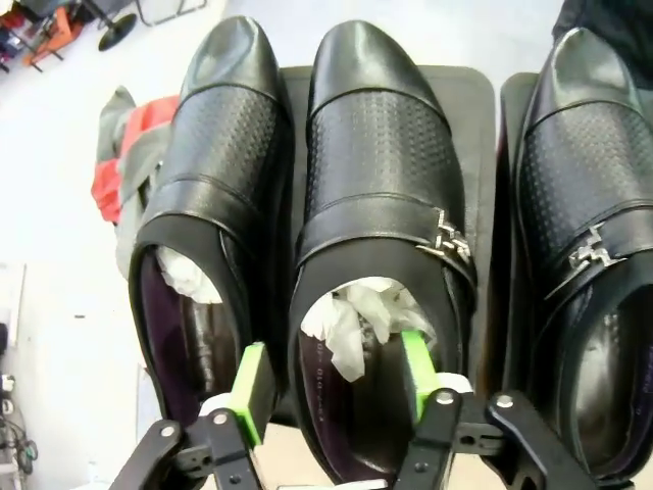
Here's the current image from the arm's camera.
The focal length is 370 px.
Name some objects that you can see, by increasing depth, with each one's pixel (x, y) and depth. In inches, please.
- black leather shoe: [386, 191], 5.9 in
- black leather shoe: [584, 180], 5.9 in
- black leather shoe: [214, 201], 6.6 in
- white tissue paper: [180, 273], 8.0 in
- red and gray cloth: [133, 140], 21.4 in
- orange chair: [61, 34], 79.4 in

